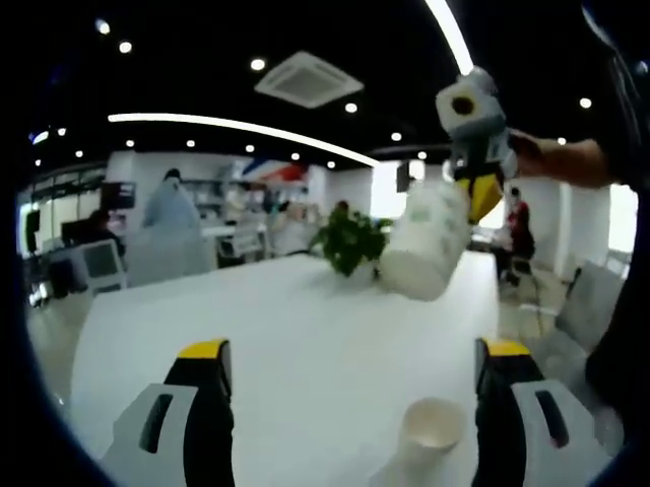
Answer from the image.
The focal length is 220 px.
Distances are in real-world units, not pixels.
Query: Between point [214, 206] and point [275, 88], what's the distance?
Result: That's roughly 10.9 ft.
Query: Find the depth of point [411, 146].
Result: That's 14.9 ft.
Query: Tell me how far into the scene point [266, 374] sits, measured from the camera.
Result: It's about 1.1 ft away.
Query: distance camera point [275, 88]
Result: Looks like 6.1 ft.
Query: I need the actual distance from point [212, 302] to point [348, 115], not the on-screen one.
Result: Best guess: 13.0 ft.
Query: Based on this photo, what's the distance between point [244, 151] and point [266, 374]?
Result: Approximately 18.4 ft.
